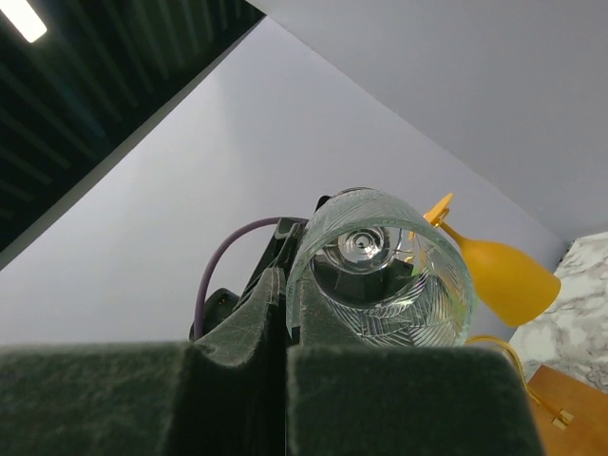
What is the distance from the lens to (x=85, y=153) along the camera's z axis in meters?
2.611

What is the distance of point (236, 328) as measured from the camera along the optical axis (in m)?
0.088

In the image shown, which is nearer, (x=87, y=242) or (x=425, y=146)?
(x=87, y=242)

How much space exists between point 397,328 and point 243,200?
2.363 feet

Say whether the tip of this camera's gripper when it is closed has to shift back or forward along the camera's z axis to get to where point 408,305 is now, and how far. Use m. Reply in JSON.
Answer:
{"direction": "forward", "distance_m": 0.018}

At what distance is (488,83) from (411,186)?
0.282m

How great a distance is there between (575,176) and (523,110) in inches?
6.91

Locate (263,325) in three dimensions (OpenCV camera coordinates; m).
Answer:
(-0.010, 0.022, 0.088)

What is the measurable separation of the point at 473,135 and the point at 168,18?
2.459 metres

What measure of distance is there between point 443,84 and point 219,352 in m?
0.812

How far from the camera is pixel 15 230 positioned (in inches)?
100.16

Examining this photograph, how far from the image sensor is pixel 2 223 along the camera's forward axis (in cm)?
245.0

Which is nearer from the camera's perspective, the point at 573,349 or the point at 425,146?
the point at 573,349

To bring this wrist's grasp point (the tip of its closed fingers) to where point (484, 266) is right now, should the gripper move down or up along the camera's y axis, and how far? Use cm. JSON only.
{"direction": "down", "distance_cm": 2.4}

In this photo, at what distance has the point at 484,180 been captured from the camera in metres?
0.910

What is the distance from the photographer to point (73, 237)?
2.635 feet

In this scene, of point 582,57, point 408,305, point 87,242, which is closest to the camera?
point 408,305

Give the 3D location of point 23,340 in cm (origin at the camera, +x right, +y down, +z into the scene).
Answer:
(-58.1, 22.5, 75.3)

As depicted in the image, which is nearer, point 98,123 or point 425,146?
point 425,146

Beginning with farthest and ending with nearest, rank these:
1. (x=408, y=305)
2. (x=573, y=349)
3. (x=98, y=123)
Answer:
(x=98, y=123) > (x=573, y=349) > (x=408, y=305)

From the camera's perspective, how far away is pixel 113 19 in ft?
7.341

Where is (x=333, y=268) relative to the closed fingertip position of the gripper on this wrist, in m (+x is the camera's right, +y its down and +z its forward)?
(0.018, -0.002, 0.025)

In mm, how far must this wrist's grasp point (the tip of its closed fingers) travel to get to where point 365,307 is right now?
43

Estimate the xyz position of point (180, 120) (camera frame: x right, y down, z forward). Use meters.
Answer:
(-0.300, -0.263, 0.883)

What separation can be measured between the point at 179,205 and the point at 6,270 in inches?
14.97

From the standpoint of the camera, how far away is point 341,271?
0.175 metres

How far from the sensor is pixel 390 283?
0.567 feet
